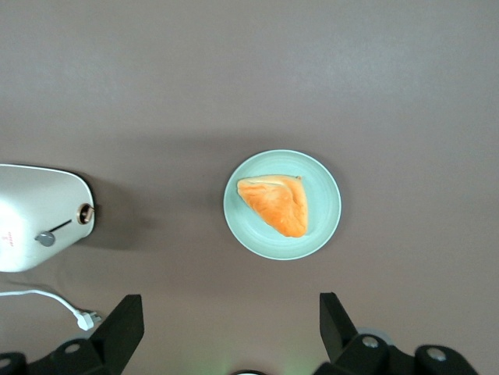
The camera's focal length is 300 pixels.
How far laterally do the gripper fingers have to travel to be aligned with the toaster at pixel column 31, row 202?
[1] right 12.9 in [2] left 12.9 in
[2]
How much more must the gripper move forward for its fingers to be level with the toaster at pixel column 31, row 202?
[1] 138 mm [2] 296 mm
[2]
